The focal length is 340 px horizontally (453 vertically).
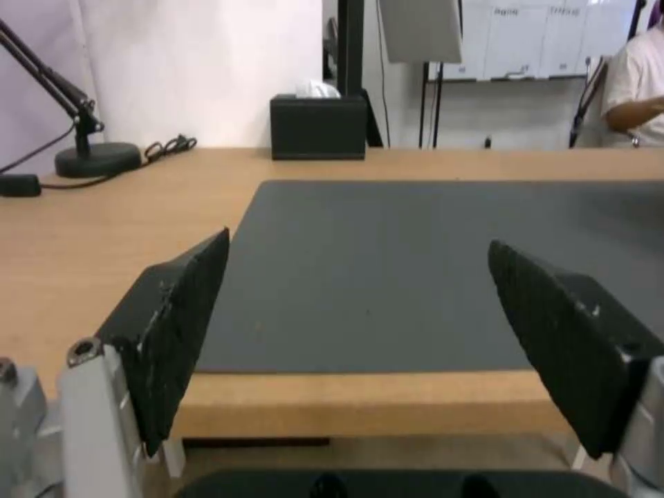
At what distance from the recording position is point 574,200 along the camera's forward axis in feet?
1.765

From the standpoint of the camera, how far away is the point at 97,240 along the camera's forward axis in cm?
41.9

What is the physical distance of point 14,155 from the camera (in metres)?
0.787

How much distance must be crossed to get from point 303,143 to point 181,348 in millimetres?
647

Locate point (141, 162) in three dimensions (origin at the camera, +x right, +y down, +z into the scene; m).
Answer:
(-0.391, -0.136, 0.684)

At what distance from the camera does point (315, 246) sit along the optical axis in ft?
1.313

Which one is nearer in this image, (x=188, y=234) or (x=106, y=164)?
(x=188, y=234)

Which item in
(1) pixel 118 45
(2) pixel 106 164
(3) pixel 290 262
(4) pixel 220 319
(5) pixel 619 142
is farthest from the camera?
(5) pixel 619 142

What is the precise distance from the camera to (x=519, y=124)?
3.058m

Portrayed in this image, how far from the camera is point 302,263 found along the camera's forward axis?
0.371 metres

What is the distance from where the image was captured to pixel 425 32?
1781 mm

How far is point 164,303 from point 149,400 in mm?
18

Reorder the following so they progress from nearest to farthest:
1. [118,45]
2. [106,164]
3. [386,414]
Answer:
[386,414] → [106,164] → [118,45]

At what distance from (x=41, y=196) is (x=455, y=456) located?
3.930 feet

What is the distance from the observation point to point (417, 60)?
1.925m

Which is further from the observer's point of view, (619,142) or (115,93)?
(619,142)

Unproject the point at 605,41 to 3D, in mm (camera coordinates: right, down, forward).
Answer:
(2275, -1306, 2765)

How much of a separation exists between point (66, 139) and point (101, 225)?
0.471 metres

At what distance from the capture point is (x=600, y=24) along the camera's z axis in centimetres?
272.7

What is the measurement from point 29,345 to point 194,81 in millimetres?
631

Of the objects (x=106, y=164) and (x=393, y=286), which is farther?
(x=106, y=164)

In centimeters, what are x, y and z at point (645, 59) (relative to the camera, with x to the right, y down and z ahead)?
(169.3, -77.5, 180.0)

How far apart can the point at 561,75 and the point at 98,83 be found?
3.299 metres
